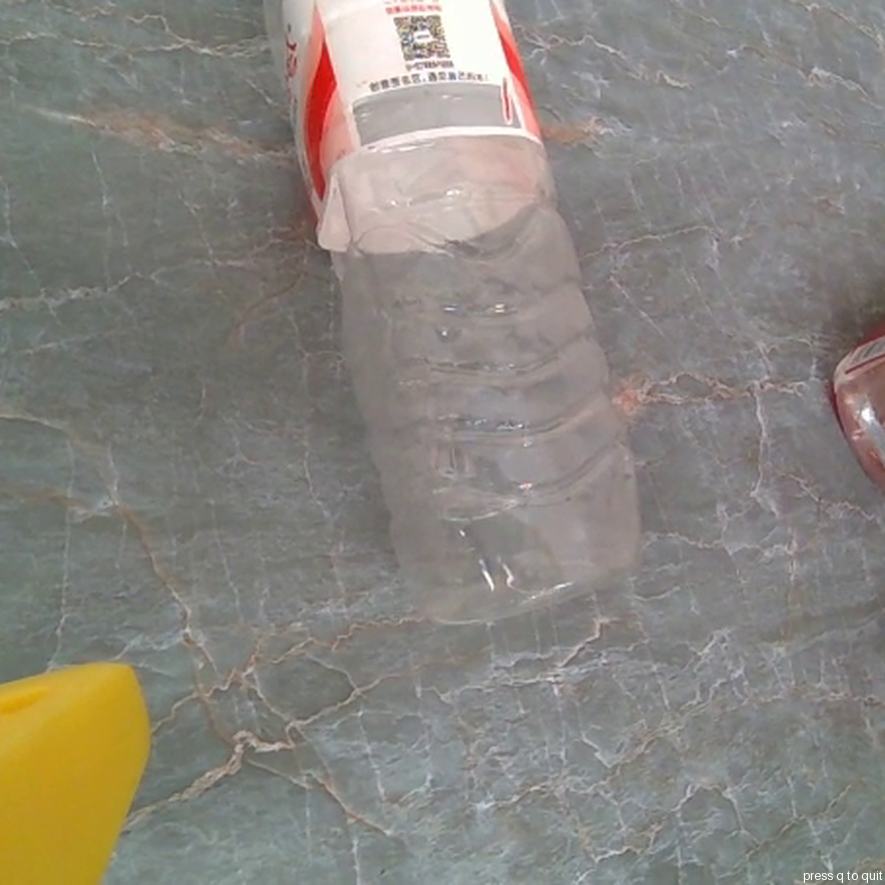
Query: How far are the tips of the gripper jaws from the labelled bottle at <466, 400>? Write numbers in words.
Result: Nine centimetres
